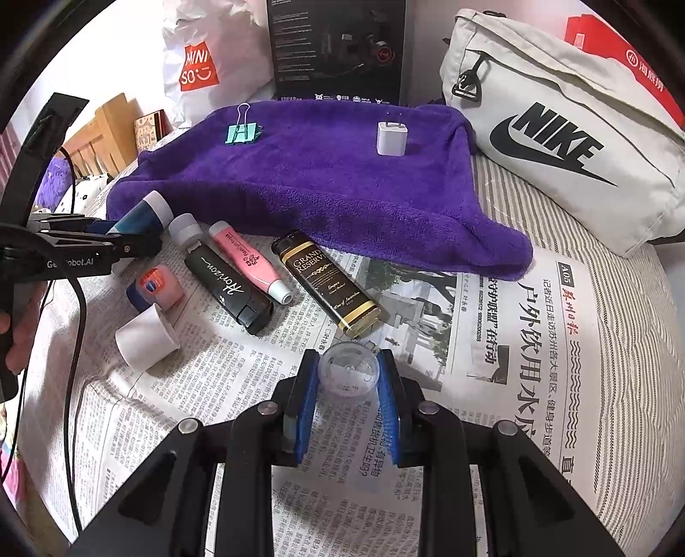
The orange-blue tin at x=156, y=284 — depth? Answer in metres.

~0.134 m.

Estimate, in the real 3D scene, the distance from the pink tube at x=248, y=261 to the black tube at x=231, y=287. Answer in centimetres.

~2.0 cm.

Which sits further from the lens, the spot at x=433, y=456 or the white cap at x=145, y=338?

The white cap at x=145, y=338.

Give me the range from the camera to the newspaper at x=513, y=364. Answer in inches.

~4.7 in.

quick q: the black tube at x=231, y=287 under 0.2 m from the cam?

Yes.

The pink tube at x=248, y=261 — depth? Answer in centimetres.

~15.1 cm.

